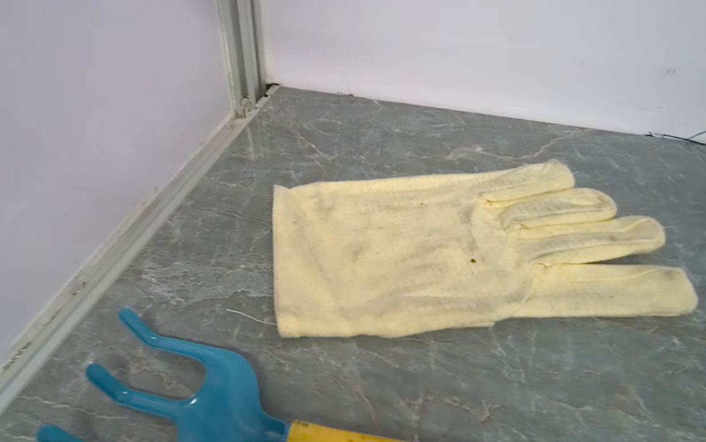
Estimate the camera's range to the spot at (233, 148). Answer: about 0.383m
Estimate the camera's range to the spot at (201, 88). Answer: about 0.404m
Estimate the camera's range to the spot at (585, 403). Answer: about 0.220m
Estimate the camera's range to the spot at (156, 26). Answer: about 0.341m
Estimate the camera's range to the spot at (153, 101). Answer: about 0.346m
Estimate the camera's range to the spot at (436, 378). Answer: about 0.221m
